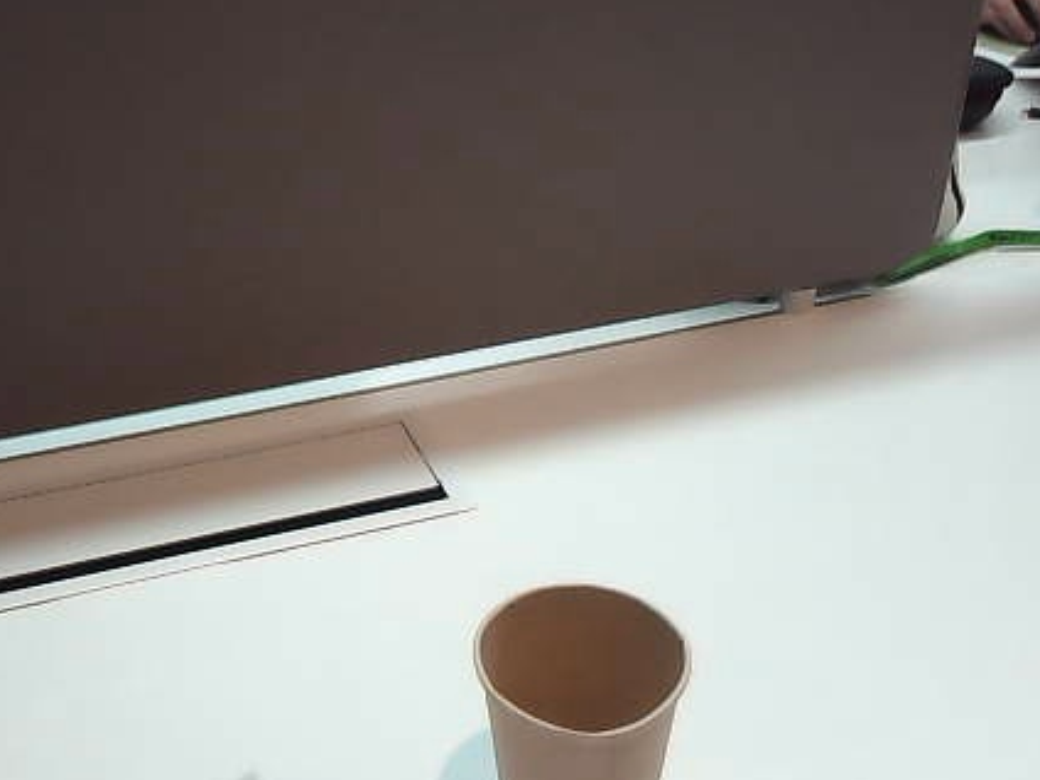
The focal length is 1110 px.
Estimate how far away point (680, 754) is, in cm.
46.1
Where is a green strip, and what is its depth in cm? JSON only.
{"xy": [997, 239], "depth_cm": 89.2}
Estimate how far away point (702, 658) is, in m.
0.508
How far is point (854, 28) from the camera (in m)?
0.700
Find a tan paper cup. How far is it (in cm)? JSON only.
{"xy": [582, 668], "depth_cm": 42.4}
